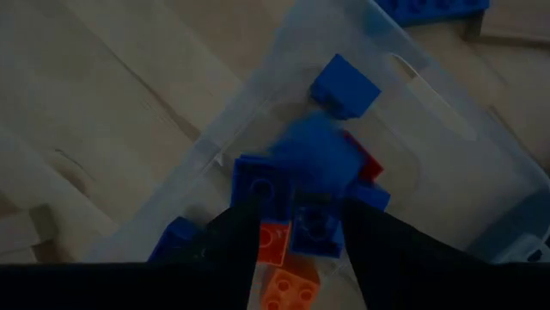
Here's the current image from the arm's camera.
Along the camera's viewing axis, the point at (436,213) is 19.6 centimeters out.
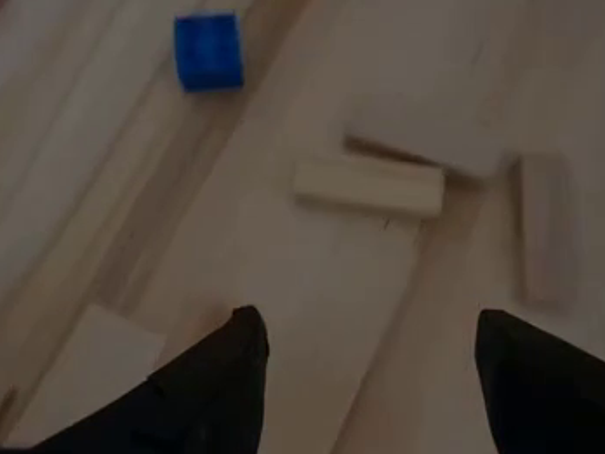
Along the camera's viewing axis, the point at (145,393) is 7.0 centimeters out.
